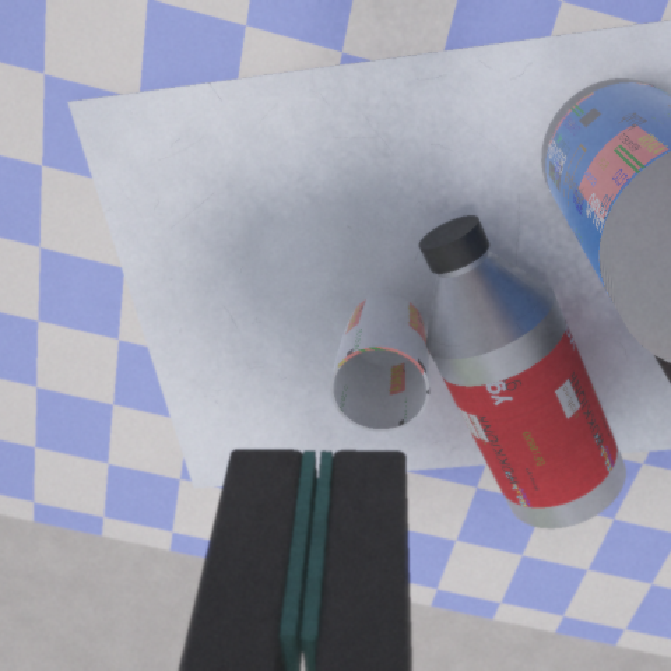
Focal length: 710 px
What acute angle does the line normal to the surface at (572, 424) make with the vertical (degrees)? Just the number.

33

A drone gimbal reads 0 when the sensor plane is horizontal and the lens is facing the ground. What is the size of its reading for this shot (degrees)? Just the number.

28

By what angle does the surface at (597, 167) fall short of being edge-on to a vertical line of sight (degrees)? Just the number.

0

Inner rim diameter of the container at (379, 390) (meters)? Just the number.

0.043

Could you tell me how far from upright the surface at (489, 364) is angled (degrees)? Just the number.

82

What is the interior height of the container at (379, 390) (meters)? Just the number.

0.057

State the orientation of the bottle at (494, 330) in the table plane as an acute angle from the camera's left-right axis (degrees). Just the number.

62

